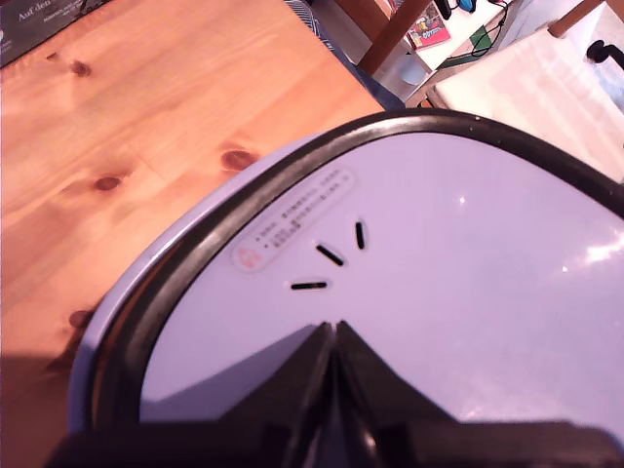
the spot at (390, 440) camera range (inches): 2.6
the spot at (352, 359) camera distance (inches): 4.1
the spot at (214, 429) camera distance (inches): 2.3
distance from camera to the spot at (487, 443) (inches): 2.1
